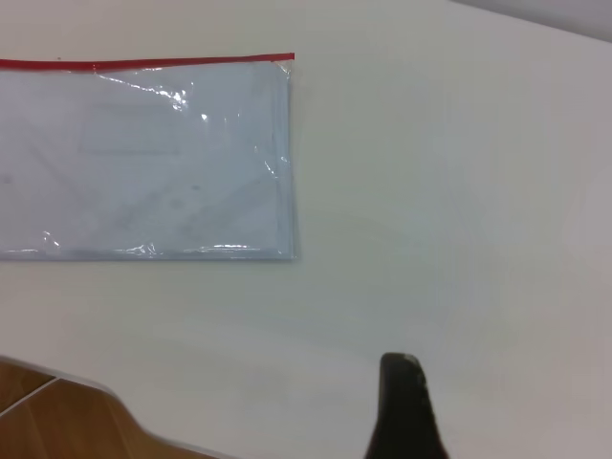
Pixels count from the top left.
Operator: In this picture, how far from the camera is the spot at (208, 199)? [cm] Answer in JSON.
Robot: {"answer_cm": 54.5}
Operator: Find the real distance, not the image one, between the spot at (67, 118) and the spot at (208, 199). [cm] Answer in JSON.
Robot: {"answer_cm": 16.8}
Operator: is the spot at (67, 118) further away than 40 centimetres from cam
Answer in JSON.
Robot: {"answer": true}
